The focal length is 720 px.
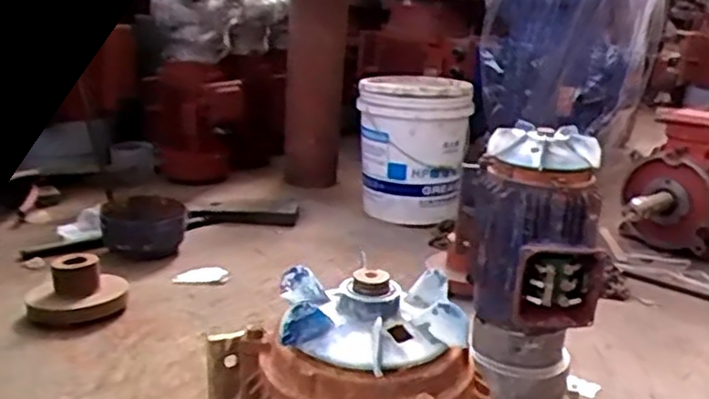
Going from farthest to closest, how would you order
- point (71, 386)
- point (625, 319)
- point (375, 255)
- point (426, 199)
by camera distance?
point (426, 199) → point (375, 255) → point (625, 319) → point (71, 386)

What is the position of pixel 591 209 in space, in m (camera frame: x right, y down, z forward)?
(0.322, 0.014, 0.972)

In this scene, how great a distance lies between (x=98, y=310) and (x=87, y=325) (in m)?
0.040

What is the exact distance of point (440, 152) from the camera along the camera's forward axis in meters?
2.030

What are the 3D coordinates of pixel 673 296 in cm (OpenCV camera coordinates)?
(67.8, 20.7, 152.7)

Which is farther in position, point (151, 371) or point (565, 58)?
point (565, 58)

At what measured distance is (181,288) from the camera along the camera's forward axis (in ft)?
4.968

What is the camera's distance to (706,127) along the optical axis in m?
1.769

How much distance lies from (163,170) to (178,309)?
4.229 ft

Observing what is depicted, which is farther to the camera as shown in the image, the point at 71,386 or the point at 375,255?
the point at 375,255

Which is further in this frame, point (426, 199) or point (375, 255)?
point (426, 199)

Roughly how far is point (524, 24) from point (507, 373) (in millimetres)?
1483

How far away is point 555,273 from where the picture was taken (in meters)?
0.921

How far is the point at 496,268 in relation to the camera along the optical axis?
0.993m

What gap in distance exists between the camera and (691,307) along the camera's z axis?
145.8 centimetres

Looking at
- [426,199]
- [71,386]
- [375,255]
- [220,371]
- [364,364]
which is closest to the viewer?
[364,364]

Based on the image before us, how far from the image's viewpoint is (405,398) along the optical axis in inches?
16.52

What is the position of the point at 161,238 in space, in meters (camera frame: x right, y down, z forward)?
(-0.463, 0.093, 1.725)

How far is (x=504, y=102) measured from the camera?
254.7 cm

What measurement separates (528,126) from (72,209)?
1715 millimetres

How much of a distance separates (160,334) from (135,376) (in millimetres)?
152

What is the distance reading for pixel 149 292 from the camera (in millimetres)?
1481

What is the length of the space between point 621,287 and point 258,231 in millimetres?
928
